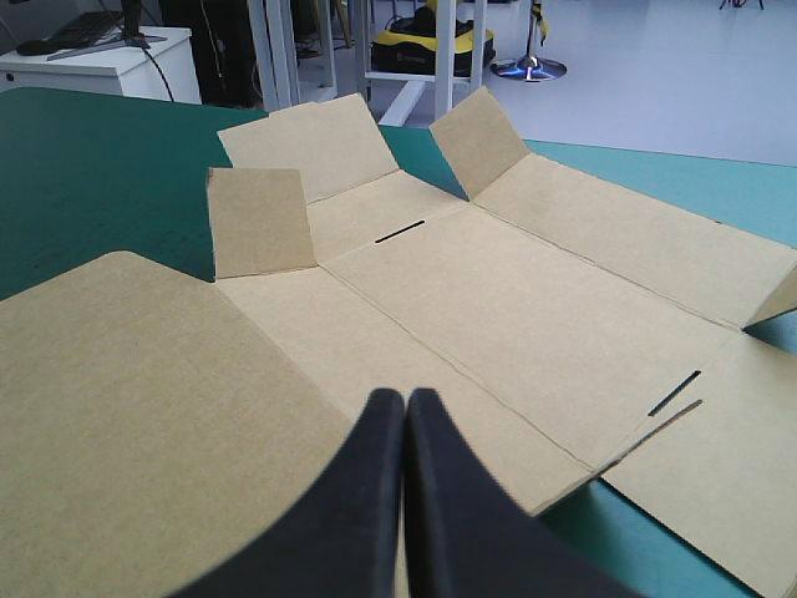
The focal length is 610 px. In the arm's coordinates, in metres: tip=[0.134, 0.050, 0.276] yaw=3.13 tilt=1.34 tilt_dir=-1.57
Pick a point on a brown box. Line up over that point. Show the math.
Brown box: pixel (497, 312)
Where the gripper would land: below the picture
Gap right in the picture ≈ 0.071 m
Gap up in the picture ≈ 0.295 m
Picture right, in the arm's axes = (cos(yaw), sin(yaw)) = (cos(3.13), sin(3.13)) = (-1.000, 0.012)
Picture up, in the arm's axes = (-sin(yaw), cos(yaw)) = (-0.012, -1.000)
Move = gap right × picture right + gap up × picture up = 0.071 × (-1.000, 0.012) + 0.295 × (-0.012, -1.000) = (-0.075, -0.294) m
Goal = tip + move = (0.134, 0.050) + (-0.075, -0.294) = (0.059, -0.244) m
Distance to move = √((-0.075)² + (-0.294)²) = 0.303 m
Already lined up (within 0.02 m)? 0.303 ≥ 0.02, so no
